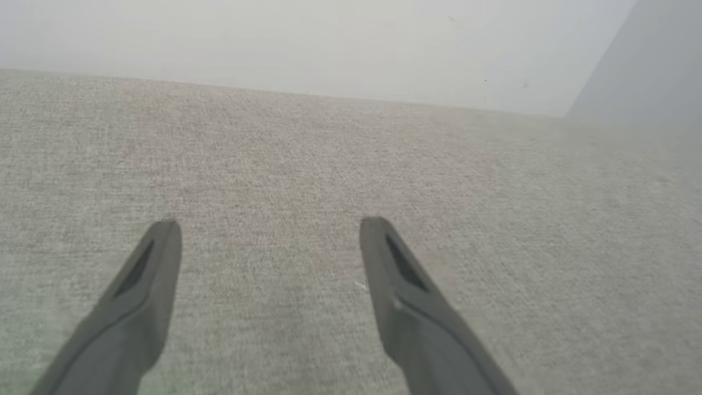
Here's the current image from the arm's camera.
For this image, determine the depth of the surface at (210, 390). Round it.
Around 12 cm.
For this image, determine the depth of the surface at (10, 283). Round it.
Around 12 cm.
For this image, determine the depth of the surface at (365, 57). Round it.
Around 52 cm.
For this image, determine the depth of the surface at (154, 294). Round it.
Around 8 cm.
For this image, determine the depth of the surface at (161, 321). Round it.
Around 8 cm.
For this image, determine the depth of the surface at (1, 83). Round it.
Around 20 cm.
